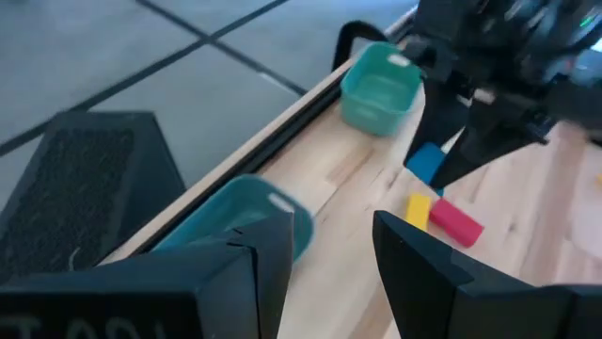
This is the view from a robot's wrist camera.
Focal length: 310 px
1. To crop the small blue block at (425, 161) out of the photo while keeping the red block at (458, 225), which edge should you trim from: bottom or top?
Top
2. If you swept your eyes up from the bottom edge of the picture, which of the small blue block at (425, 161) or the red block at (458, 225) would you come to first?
The red block
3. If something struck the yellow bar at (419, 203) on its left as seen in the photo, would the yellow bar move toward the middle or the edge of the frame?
The edge
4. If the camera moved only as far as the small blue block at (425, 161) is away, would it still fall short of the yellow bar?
Yes
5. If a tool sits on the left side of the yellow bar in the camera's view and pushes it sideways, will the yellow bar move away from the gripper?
Yes
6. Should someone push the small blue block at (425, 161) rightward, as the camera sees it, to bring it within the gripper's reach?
No
